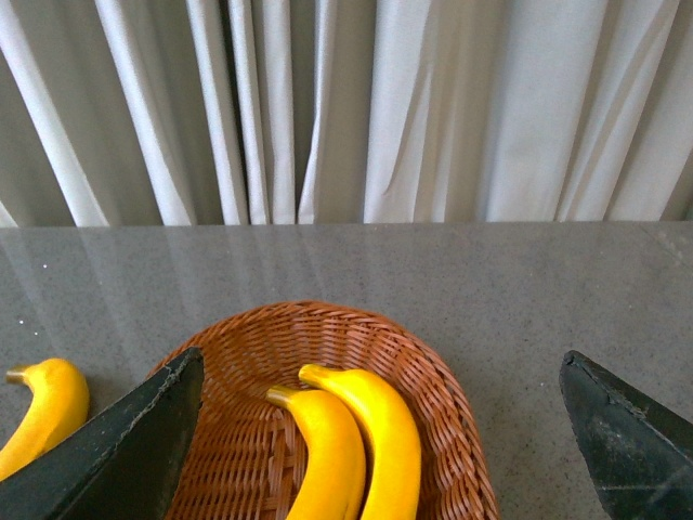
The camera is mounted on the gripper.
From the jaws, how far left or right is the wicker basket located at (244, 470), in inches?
Around 3.3 inches to the left.

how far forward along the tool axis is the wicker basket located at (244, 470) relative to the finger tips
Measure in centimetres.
Something like 12.1 centimetres.

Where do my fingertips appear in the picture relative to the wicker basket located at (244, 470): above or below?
The fingertips appear above the wicker basket located at (244, 470) in the picture.

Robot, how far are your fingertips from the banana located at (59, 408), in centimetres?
34.3 centimetres in a straight line.

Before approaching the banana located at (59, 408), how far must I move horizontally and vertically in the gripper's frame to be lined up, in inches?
The gripper should go 9.2 inches to the left and 7.7 inches down.

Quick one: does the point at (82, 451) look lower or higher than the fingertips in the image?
The point at (82, 451) is lower in the image.

